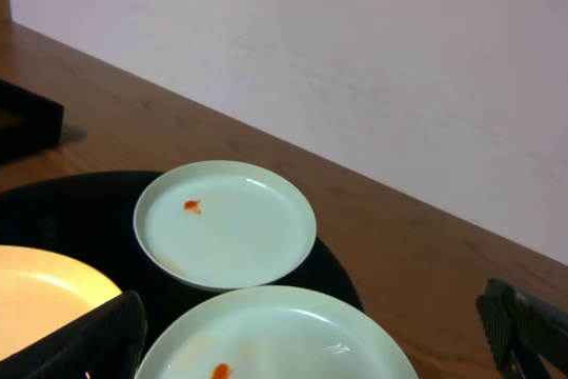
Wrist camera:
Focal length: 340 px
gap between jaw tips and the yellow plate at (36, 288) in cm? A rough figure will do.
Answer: ~25 centimetres
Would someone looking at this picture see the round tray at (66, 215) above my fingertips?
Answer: yes
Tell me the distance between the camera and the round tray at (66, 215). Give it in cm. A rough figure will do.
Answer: ~33 centimetres
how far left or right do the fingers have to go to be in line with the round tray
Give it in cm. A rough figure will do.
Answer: left 23 centimetres
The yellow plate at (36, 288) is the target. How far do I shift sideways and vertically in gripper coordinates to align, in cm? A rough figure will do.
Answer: left 20 centimetres / down 10 centimetres
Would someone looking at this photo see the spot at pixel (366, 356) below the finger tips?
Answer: yes
